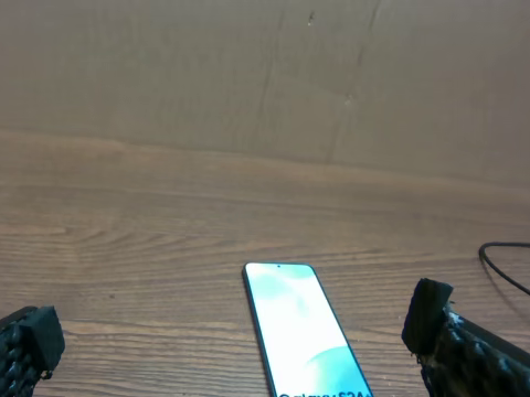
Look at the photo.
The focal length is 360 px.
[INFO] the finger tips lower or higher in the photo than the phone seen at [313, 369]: higher
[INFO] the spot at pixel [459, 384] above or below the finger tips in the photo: below
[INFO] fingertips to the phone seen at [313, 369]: 21.1 centimetres
